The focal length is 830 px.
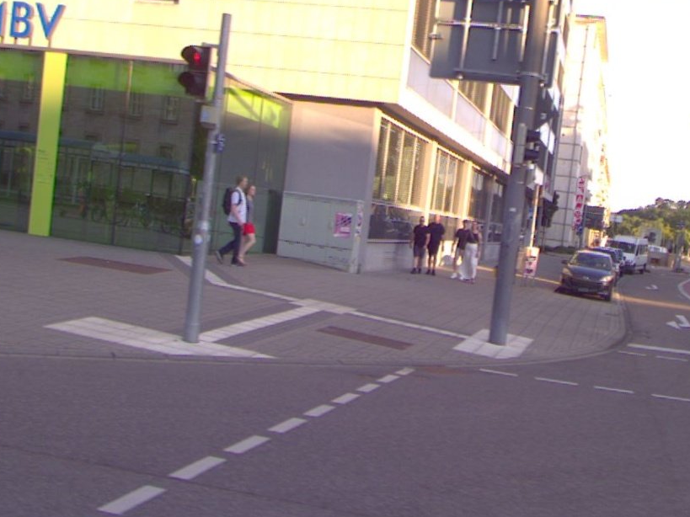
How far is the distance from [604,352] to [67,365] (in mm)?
9408

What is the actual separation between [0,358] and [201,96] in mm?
3306

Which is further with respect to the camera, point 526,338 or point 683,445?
point 526,338

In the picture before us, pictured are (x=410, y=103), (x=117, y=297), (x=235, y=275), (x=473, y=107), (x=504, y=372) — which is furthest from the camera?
(x=473, y=107)

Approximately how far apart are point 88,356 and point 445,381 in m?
3.84

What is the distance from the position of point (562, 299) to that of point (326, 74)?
31.6 ft

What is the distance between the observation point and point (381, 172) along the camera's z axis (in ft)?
75.2

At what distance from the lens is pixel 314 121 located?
21.6 metres

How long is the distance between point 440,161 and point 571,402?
2110cm

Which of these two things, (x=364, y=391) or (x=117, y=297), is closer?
(x=364, y=391)

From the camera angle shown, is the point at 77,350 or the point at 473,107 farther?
the point at 473,107

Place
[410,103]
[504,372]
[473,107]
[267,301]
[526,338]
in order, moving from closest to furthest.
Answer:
[504,372], [267,301], [526,338], [410,103], [473,107]

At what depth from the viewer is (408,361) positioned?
10493mm

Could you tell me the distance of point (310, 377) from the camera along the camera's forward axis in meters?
8.79

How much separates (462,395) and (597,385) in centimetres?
263

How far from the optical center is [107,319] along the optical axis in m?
10.3

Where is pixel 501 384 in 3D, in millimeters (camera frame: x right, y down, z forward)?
(1872, 1442, 9740)

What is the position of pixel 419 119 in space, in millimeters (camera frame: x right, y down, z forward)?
(2057, -3665, 22547)

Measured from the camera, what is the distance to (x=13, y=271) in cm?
1298

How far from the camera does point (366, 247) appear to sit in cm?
2166

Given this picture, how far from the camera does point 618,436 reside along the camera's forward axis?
7407mm

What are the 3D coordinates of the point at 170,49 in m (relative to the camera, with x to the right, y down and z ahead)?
(-4.49, -5.29, 22.47)

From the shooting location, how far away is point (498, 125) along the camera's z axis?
122 feet
